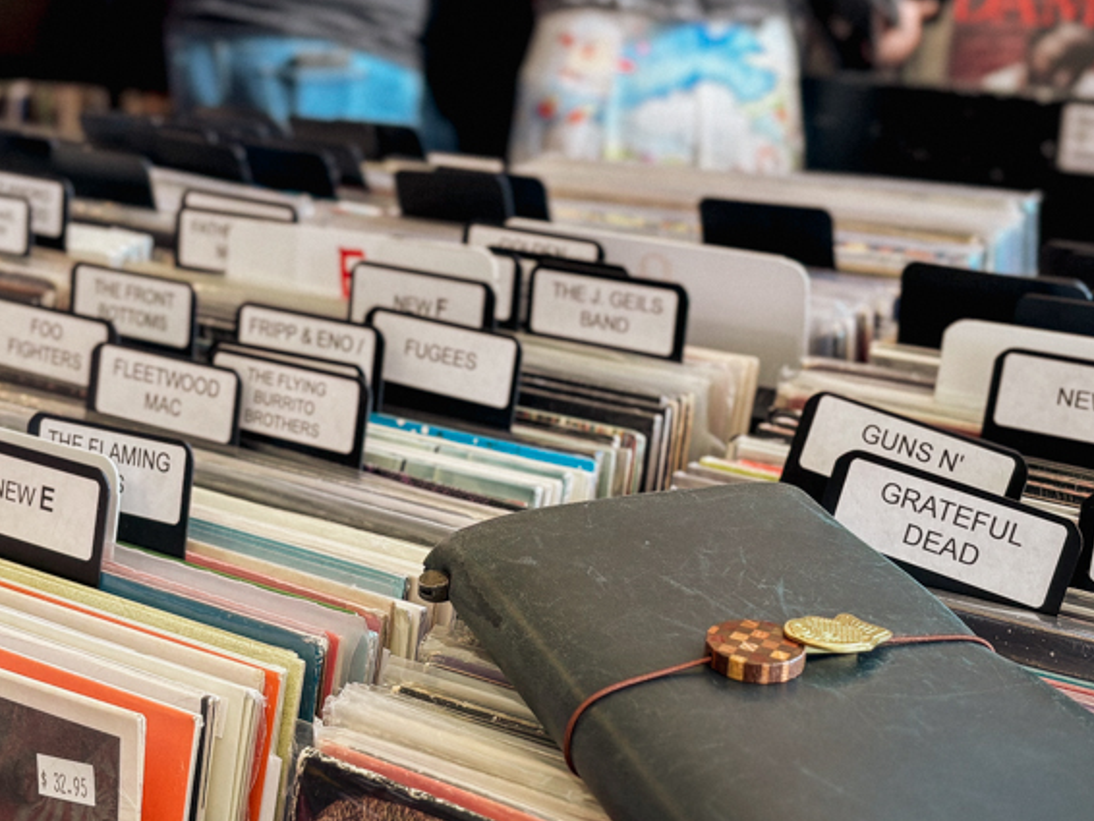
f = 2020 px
[request] What depth does the camera see the floral skirt at?
[reply] Estimated at 2.8 m.
